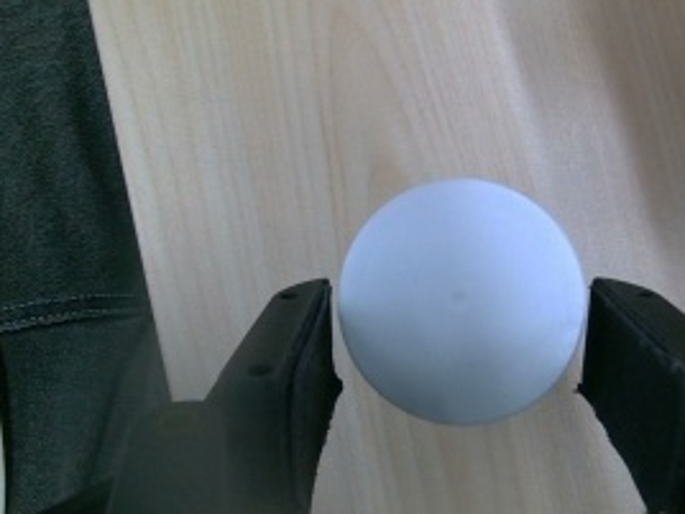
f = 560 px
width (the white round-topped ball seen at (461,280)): 3.6 centimetres.
